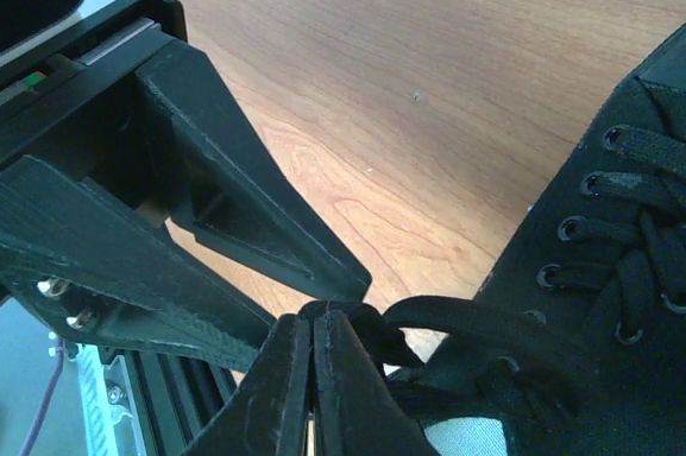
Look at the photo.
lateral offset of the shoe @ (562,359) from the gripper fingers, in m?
right 0.057 m
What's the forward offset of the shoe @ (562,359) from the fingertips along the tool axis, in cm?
approximately 0.6 cm
